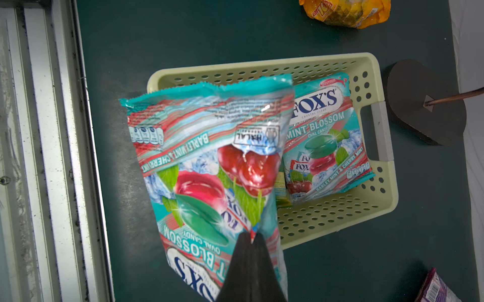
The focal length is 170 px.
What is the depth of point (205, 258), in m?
0.101
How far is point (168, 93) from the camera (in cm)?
9.9
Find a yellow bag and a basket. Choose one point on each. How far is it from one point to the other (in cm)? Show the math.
Yellow bag: at (358, 14), depth ~ 28.5 cm
Basket: at (335, 212), depth ~ 25.9 cm
Offset across the image ~ 30.7 cm
Depth offset = 28.5 - 25.9 = 2.6 cm
Total distance = sqrt(offset across the image**2 + depth offset**2) = sqrt(30.7**2 + 2.6**2) = 30.8 cm
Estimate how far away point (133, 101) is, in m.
0.110
